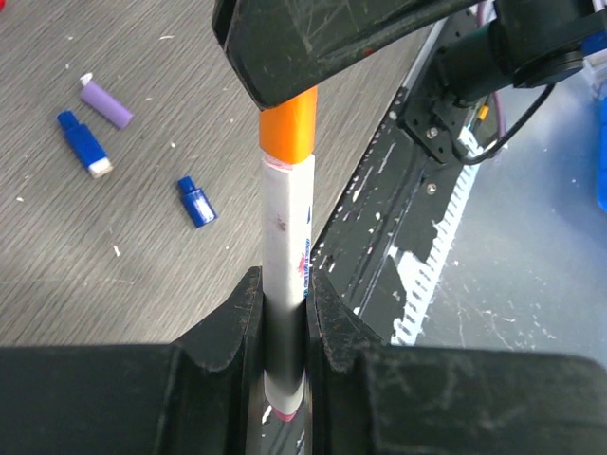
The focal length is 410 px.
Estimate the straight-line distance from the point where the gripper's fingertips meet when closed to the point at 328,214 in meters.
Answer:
0.188

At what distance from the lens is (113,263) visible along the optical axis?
238 millimetres

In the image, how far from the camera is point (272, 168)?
8.7 cm

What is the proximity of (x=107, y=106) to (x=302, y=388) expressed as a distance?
0.678ft

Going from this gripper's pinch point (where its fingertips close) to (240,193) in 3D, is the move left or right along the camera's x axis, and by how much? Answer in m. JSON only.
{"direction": "left", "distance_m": 0.037}

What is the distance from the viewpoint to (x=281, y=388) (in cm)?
11.8

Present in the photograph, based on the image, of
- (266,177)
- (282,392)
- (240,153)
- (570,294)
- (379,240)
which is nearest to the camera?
(266,177)

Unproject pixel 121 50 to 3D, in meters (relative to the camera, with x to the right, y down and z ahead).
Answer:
(-0.117, -0.114, 0.259)

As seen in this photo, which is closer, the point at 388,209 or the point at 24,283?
the point at 24,283

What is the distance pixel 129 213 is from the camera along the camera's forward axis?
0.813 feet

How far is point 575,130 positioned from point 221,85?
531mm

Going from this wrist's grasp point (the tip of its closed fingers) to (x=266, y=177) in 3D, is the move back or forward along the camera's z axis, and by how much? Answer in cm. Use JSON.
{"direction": "back", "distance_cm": 6.0}

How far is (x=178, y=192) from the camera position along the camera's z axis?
10.49 inches

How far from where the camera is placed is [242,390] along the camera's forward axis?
0.076m

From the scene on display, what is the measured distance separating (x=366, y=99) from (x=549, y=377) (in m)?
0.366

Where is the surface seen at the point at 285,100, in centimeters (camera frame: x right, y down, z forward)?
(-0.3, -2.2, 7.1)

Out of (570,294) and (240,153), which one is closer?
(240,153)

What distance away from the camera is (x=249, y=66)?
6.7 centimetres

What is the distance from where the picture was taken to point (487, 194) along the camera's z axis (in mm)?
452

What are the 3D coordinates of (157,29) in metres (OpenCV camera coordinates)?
(-0.099, -0.135, 0.274)

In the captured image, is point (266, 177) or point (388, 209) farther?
point (388, 209)

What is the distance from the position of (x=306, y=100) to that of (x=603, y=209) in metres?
0.676

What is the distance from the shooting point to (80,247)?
230mm

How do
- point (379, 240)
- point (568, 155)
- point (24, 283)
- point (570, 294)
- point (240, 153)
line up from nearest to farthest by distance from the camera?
point (24, 283), point (240, 153), point (379, 240), point (570, 294), point (568, 155)

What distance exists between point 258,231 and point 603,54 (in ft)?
2.152

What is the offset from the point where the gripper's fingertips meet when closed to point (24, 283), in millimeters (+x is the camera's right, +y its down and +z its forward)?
(-142, 12, 63)

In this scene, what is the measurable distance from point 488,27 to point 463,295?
9.82 inches
